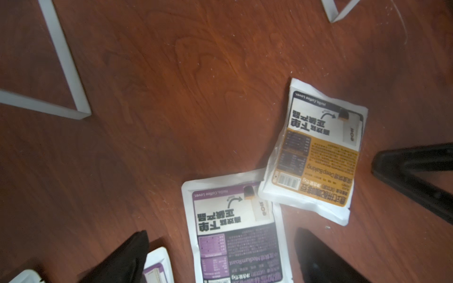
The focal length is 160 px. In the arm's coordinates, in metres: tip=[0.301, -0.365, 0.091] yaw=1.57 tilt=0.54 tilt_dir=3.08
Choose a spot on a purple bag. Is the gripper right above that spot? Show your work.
Purple bag: at (235, 235)
Where the gripper would land: (220, 201)
Offset right in the image ~ 0.016 m
Offset up in the image ~ -0.032 m
Image right, in the arm's axes = (cos(yaw), sin(yaw)) = (cos(1.57), sin(1.57)) = (0.001, 1.000)
Image up, in the arm's axes = (-sin(yaw), cos(yaw)) = (-1.000, 0.001)
Move = offset right * image right + offset up * image up = 0.016 * (0.001, 1.000) + (-0.032) * (-1.000, 0.001) = (0.032, 0.016) m
New position = tip + move = (0.301, -0.365) + (0.032, 0.016) = (0.333, -0.349) m
Distance to move = sqrt(0.032**2 + 0.016**2) = 0.036 m
Lined up (within 0.02 m)? 0.036 >= 0.02, so no
